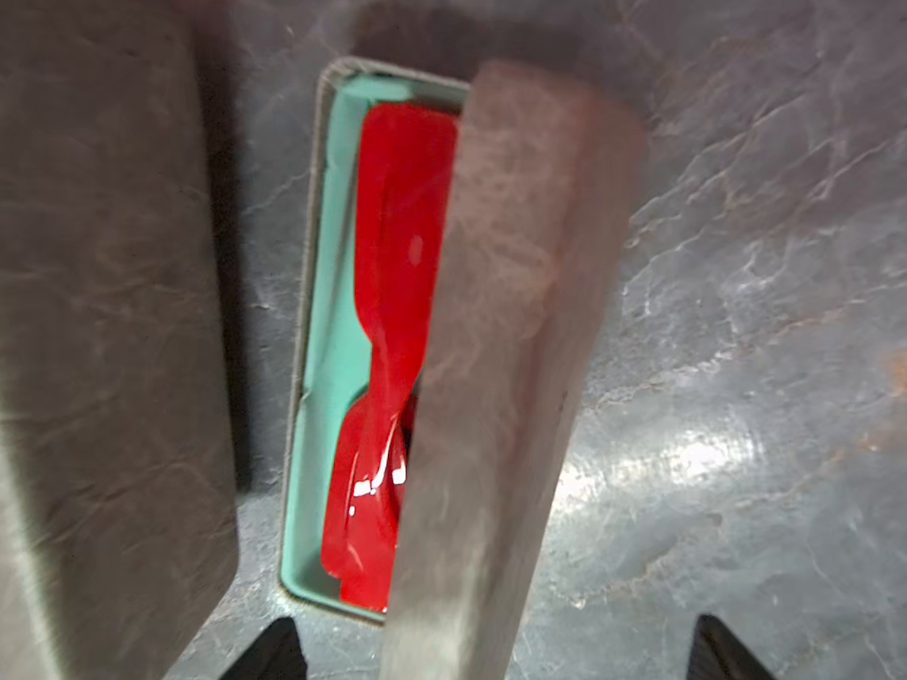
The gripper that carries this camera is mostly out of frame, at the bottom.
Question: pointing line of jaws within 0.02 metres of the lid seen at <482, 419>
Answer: No.

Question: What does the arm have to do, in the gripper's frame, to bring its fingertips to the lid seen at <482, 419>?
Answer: Left: 0.002 metres, up: 0.042 metres, forward: 0.007 metres.

